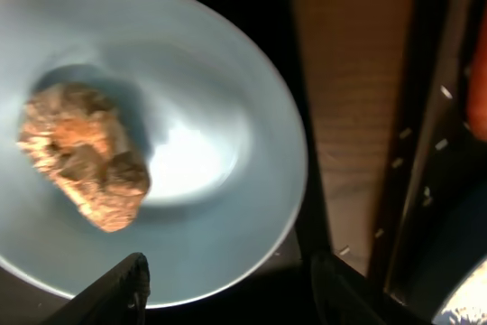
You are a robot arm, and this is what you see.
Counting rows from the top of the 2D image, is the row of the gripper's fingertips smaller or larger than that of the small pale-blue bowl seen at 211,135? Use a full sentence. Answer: The row number is larger for the gripper's fingertips.
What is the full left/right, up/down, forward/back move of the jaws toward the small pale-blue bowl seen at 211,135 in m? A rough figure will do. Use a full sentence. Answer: The displacement from the fingertips to the small pale-blue bowl seen at 211,135 in the end-effector frame is 0.01 m left, 0.02 m up and 0.06 m forward.
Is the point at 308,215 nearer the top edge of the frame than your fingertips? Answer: Yes.
